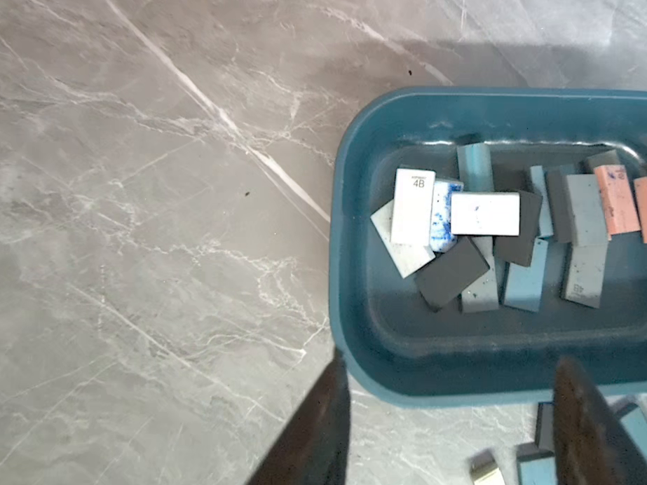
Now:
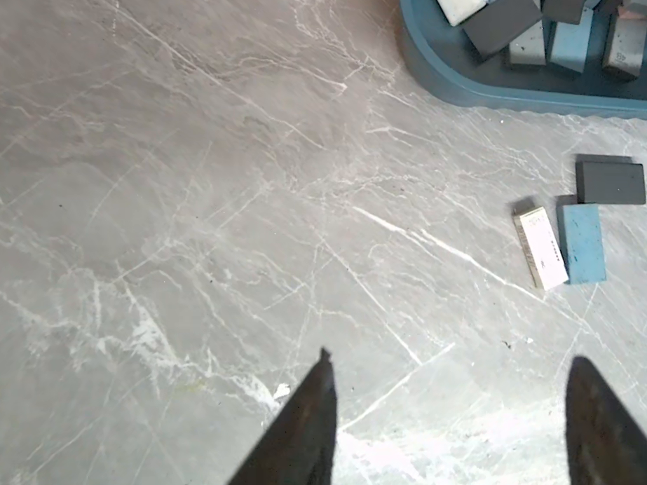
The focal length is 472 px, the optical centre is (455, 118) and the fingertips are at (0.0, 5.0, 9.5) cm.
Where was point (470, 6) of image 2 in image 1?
[419, 260]
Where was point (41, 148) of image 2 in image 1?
[35, 451]
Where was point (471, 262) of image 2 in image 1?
out of view
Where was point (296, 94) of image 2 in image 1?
[258, 367]
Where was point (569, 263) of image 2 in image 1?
out of view
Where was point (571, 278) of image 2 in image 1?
out of view
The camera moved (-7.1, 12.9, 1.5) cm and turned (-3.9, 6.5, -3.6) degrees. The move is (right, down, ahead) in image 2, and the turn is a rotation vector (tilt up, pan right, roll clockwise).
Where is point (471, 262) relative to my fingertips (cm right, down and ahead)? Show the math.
Same point in image 1: out of view, so can't triangulate
Depth by eye ≈ 27.5 cm
Right of the camera ≈ 0.9 cm
Down from the camera ≈ 7.9 cm
From the fingertips = (right, down, depth) - fingertips = (0.9, 7.9, 27.5) - (0.0, 5.0, 9.5) = (0.9, 2.9, 18.0) cm
Between the fingers? no
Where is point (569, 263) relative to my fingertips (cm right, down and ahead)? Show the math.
Same point in image 1: out of view, so can't triangulate
Depth by eye ≈ 28.1 cm
Right of the camera ≈ 6.8 cm
Down from the camera ≈ 8.1 cm
From the fingertips = (right, down, depth) - fingertips = (6.8, 8.1, 28.1) - (0.0, 5.0, 9.5) = (6.8, 3.1, 18.6) cm
Between the fingers? no
